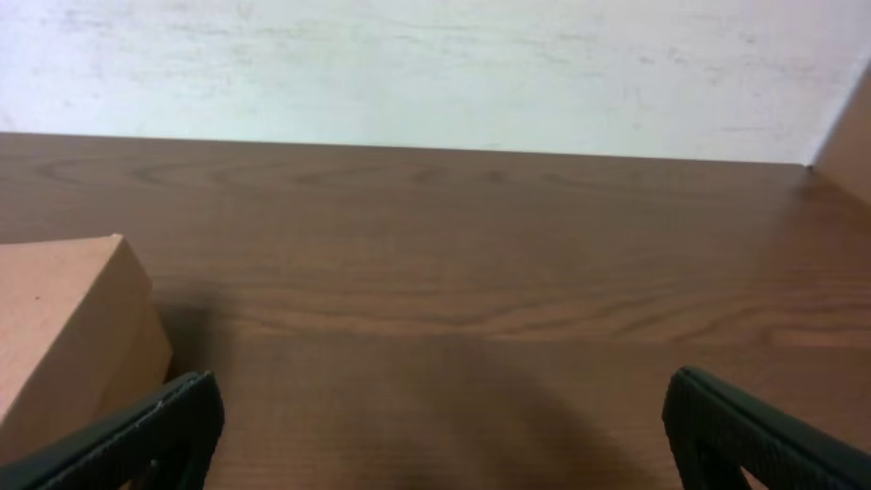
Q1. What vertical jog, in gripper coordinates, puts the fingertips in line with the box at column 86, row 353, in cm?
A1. Down 6.1 cm.

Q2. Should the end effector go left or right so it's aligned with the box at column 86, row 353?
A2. Left.

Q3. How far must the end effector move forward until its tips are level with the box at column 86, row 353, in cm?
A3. 9.2 cm.

